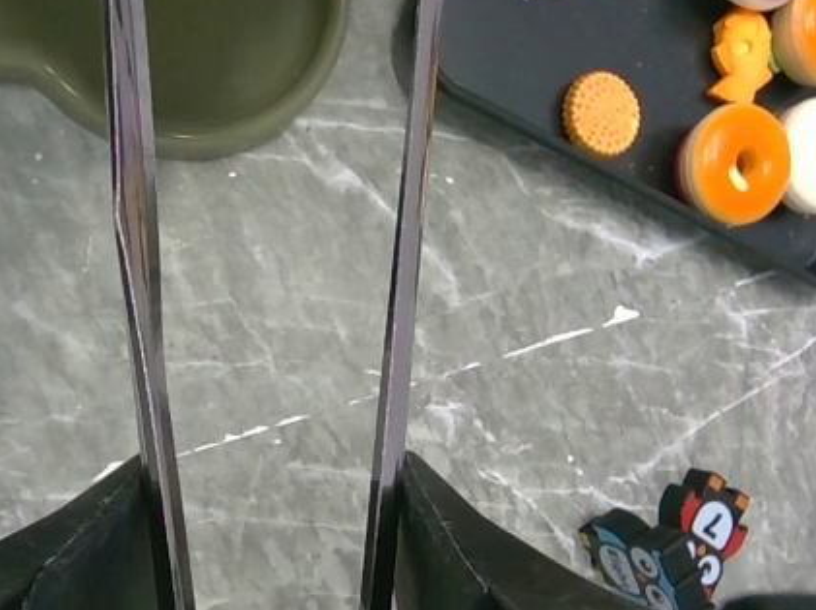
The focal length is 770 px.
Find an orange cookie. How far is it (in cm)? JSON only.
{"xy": [597, 107], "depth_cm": 42.6}
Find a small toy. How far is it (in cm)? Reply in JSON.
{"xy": [646, 562], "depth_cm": 39.6}
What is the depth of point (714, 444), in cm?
47.7
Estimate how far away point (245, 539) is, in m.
0.38
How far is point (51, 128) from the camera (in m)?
0.35
